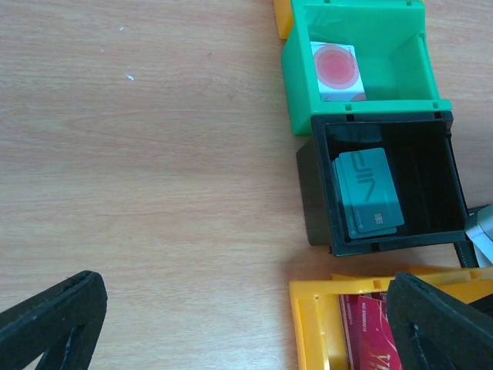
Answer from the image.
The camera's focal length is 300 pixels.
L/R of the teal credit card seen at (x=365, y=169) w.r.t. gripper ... Right.
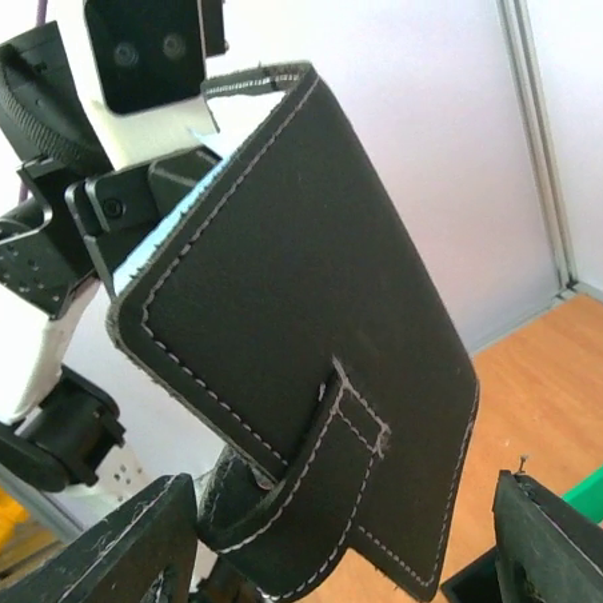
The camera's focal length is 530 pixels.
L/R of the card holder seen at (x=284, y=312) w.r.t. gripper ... Left.
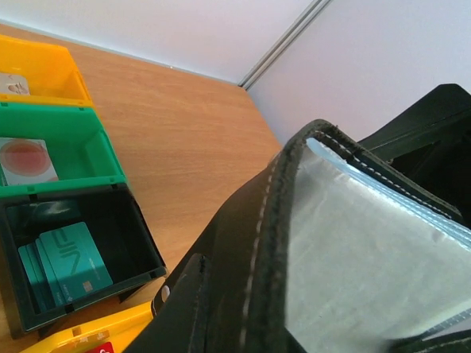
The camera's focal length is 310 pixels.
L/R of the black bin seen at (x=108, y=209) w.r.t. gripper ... Left.
